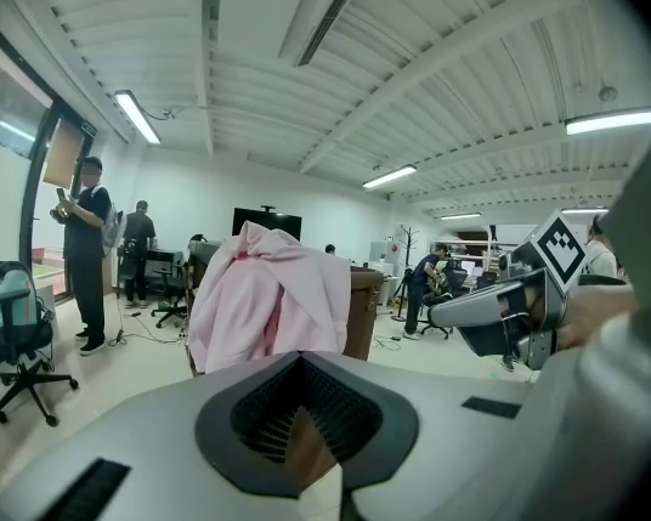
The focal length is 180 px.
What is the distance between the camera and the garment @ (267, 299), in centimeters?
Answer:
26.1 centimeters
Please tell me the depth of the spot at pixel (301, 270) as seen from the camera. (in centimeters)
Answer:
27.0 centimeters
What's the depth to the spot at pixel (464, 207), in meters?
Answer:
4.949 meters
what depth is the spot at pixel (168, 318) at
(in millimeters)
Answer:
1851 millimeters
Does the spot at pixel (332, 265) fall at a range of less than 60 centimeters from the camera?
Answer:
yes
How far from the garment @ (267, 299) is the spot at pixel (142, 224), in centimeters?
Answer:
280.7 centimeters
